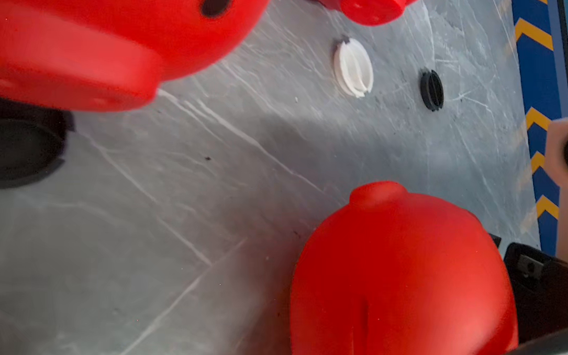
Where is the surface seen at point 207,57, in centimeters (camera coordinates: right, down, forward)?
(-1.8, -2.9, 9.9)

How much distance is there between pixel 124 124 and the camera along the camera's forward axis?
0.15 meters

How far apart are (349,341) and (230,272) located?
0.209ft

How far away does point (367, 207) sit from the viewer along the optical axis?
0.14 m

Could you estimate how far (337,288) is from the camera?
5.29 inches

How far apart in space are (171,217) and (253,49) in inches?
3.54

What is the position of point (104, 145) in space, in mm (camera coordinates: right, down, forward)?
(-61, -10, 142)

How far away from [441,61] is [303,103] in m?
0.22

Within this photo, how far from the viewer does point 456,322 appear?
111 millimetres

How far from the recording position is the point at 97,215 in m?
0.14

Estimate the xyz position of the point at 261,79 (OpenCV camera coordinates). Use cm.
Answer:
(-0.9, -4.7, 19.1)

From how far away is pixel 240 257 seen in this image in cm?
16.9

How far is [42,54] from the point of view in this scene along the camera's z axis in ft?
0.25

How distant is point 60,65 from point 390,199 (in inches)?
4.44

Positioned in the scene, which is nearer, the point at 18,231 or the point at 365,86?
the point at 18,231

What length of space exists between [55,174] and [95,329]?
5.0cm

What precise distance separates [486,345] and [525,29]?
73.0 centimetres

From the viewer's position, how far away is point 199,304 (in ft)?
0.51

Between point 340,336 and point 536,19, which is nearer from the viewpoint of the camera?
point 340,336

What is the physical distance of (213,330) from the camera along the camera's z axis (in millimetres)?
157

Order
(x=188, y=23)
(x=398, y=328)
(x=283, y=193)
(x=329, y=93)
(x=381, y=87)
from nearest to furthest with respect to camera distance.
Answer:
(x=188, y=23) < (x=398, y=328) < (x=283, y=193) < (x=329, y=93) < (x=381, y=87)

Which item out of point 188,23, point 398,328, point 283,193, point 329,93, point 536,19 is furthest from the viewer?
point 536,19

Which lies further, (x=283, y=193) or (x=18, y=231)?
(x=283, y=193)
